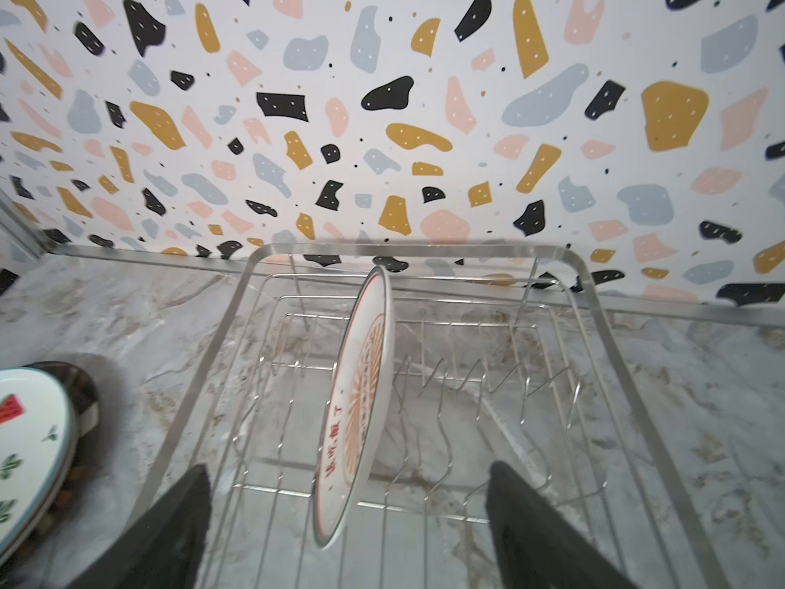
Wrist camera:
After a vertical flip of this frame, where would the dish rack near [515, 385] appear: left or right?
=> Right.
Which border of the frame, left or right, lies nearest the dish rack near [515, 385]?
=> Right.
